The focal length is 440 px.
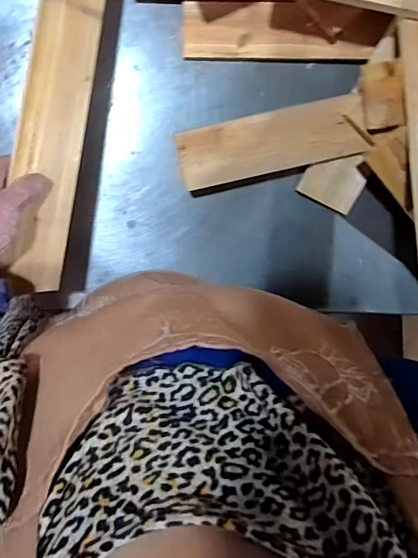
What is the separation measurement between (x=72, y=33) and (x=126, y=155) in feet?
0.629

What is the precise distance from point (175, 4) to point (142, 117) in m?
0.171

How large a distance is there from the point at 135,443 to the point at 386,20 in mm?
576

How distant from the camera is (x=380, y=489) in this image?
235 millimetres

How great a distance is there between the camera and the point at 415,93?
0.507m

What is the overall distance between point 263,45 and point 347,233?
0.295 m

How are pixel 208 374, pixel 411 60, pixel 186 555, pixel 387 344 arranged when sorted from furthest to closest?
pixel 387 344 → pixel 411 60 → pixel 208 374 → pixel 186 555

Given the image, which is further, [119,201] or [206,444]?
[119,201]

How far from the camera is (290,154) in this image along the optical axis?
23.12 inches

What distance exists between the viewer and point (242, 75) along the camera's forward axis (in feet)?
1.973

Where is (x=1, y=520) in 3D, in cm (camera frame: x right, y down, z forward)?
(-9.2, 9.9, 21.1)

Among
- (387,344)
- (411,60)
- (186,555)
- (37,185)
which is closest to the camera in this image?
(186,555)

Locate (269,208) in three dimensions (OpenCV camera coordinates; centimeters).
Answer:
(8.5, -11.1, 63.9)

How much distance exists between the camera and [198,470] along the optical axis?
23.5cm

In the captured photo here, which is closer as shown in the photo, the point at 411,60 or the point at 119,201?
the point at 411,60

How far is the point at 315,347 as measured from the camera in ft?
0.990

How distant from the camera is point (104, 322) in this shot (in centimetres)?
30.6

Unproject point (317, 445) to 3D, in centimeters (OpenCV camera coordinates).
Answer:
(4.7, 7.0, 23.8)

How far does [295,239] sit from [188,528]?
19.68 inches

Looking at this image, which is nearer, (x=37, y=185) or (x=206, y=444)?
(x=206, y=444)

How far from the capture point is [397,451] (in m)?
0.237

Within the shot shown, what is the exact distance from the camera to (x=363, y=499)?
222mm

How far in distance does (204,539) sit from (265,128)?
18.33 inches
